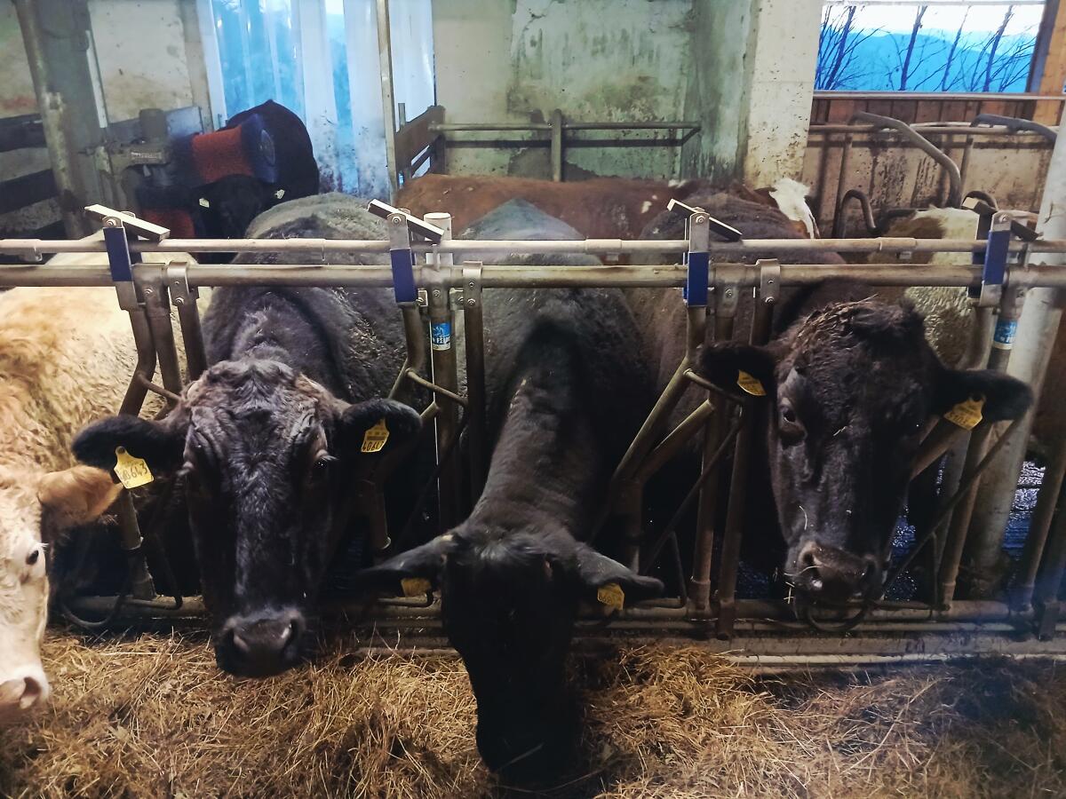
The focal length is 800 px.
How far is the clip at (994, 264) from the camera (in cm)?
185.3
